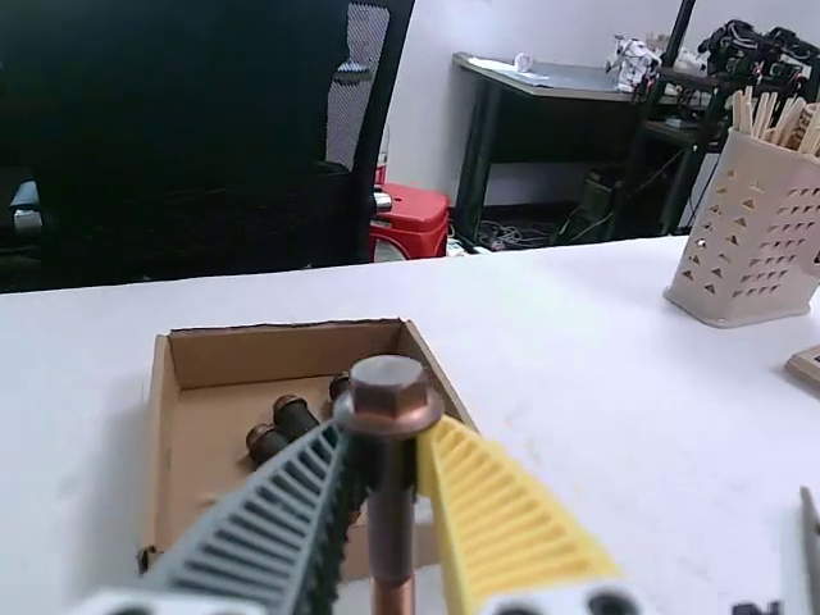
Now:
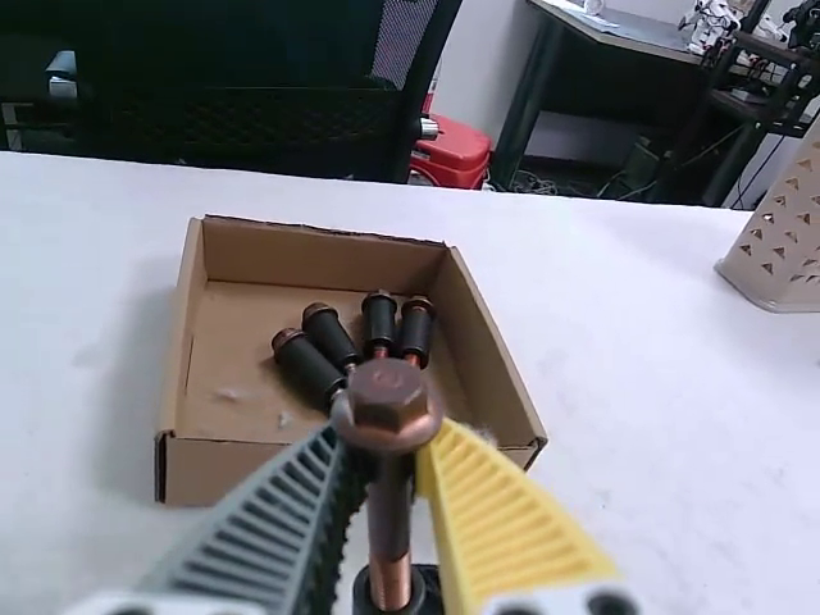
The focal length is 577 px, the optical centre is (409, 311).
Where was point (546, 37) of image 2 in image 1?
[485, 98]
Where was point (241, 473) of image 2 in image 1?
hidden
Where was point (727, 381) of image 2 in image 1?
[686, 405]
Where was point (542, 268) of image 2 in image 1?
[499, 323]
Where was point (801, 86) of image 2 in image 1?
[726, 107]
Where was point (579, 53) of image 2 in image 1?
[518, 107]
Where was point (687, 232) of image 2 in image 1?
[634, 265]
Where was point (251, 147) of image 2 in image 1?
[215, 248]
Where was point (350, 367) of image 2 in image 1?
hidden
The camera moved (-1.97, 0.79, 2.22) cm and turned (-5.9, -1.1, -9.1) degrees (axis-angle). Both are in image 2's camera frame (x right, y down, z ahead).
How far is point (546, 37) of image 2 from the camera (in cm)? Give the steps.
In image 1: (485, 98)
Lens distortion: small
With the camera's turn undone = (485, 98) rotated by (5.9, 1.1, 9.1) degrees = (539, 44)
Disparity in x = 539 - 546 = -7 px, too small to triangulate
Depth ≈ 195.2 cm
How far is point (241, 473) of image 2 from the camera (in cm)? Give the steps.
In image 1: hidden, so can't triangulate
Depth ≈ 21.7 cm
